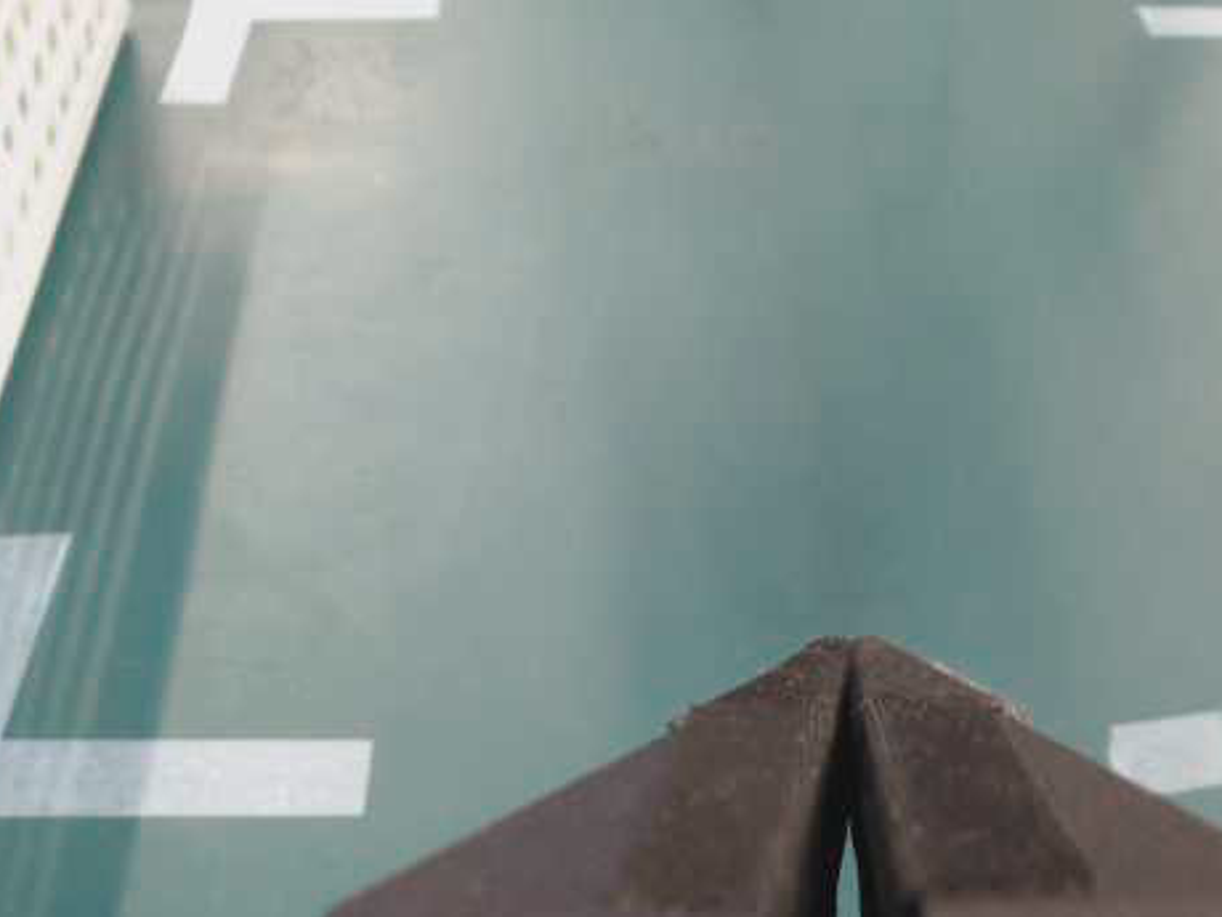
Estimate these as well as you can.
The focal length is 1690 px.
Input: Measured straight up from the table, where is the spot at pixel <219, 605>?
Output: Its height is 0.0 cm.
